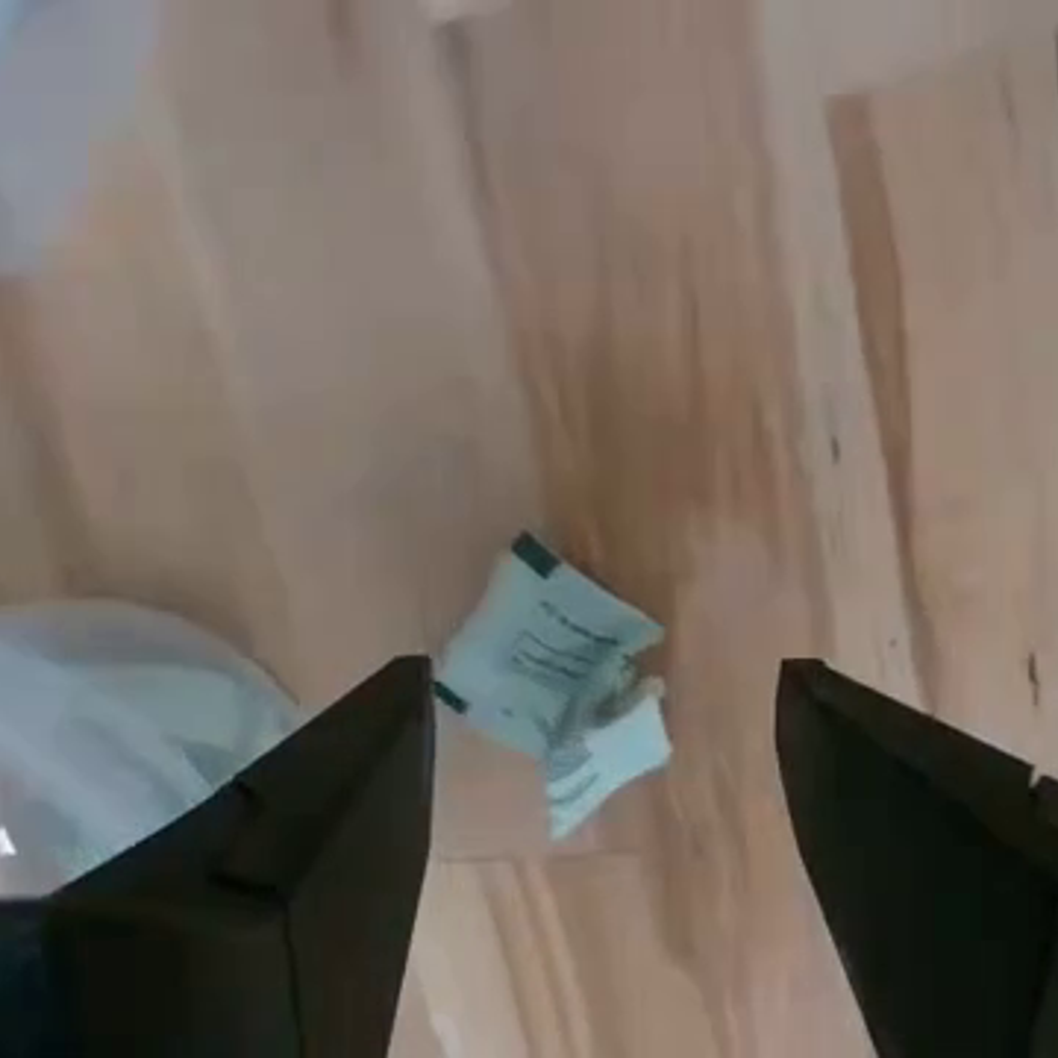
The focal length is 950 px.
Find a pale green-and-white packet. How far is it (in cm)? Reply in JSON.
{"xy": [556, 683], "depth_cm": 13.2}
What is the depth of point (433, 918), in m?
0.15
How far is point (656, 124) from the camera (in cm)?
10.9
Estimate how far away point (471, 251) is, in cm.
11.9
